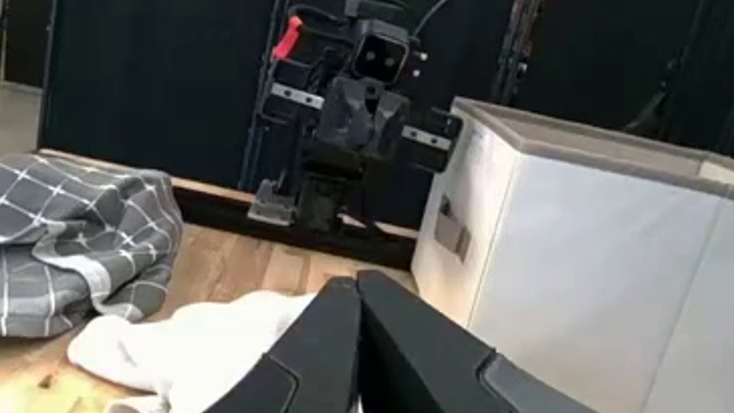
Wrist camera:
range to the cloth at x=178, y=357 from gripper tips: 365 mm.
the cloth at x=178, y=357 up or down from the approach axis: Down.
